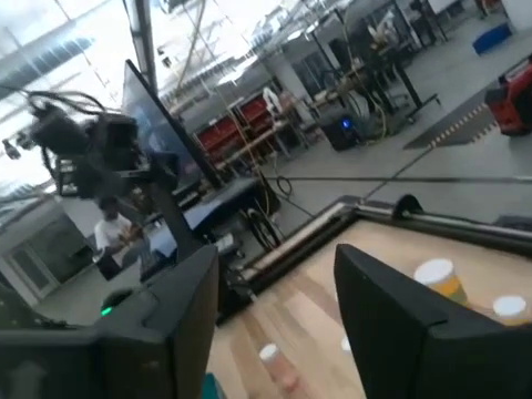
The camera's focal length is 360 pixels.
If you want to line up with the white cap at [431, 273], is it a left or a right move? Right, as far as I can tell.
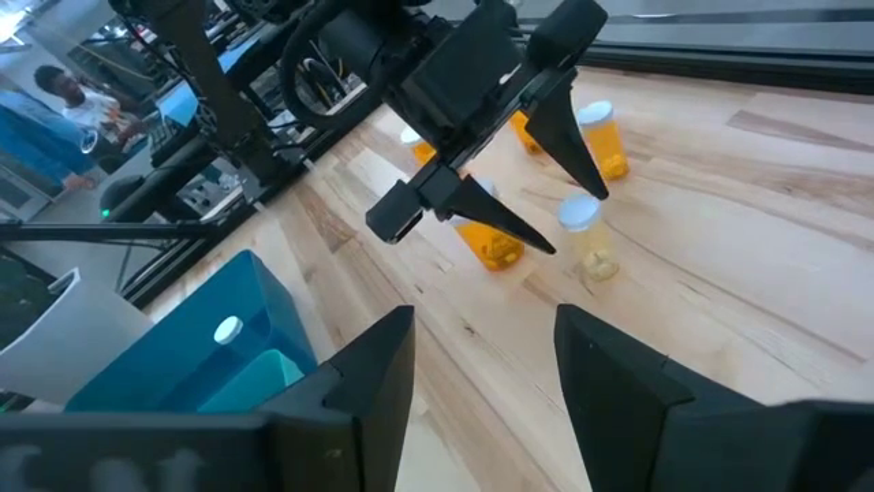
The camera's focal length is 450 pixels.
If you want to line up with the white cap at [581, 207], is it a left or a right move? Right, as far as I can tell.
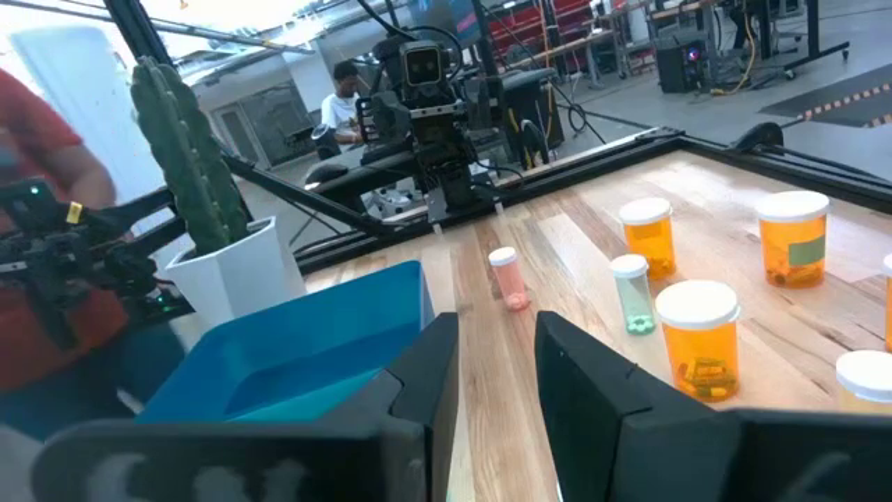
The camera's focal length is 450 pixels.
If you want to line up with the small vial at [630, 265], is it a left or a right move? Right, as far as I can tell.
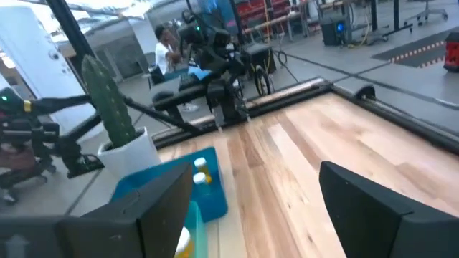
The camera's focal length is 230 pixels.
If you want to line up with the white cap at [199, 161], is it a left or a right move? Left, as far as I can tell.
